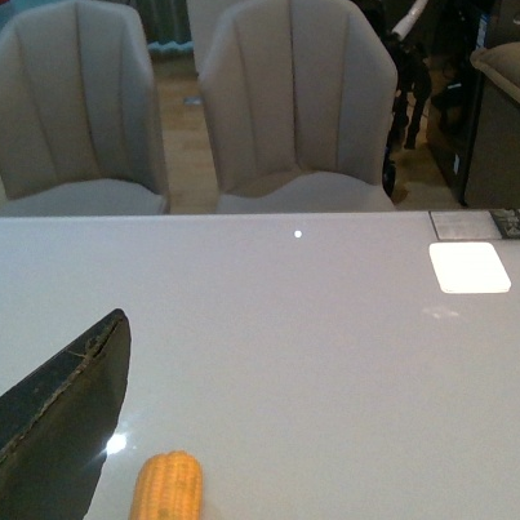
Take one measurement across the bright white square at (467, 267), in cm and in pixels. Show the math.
Actual span: about 9.4 cm
Edges: (434, 269), (503, 266)
Apparent span = sqrt((503 - 434)^2 + (269 - 266)^2) = 69 px
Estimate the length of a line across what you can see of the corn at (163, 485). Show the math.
Actual span: about 4.8 cm
Edges: (136, 485), (201, 485)
Apparent span = 201 - 136 = 65 px
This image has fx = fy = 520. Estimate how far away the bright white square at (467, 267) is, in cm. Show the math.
Distance = focal length * actual span / apparent span = 520 * 9.4 / 69 = 70.8 cm
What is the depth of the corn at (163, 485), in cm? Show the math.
Distance = focal length * actual span / apparent span = 520 * 4.8 / 65 = 38.4 cm
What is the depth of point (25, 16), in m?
1.107
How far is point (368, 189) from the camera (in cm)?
123.4
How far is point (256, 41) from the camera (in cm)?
109.0
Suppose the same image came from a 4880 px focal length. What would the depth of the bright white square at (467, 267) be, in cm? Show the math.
Distance = focal length * actual span / apparent span = 4880 * 9.4 / 69 = 664.8 cm
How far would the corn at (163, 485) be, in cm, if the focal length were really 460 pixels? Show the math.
Distance = focal length * actual span / apparent span = 460 * 4.8 / 65 = 34.0 cm
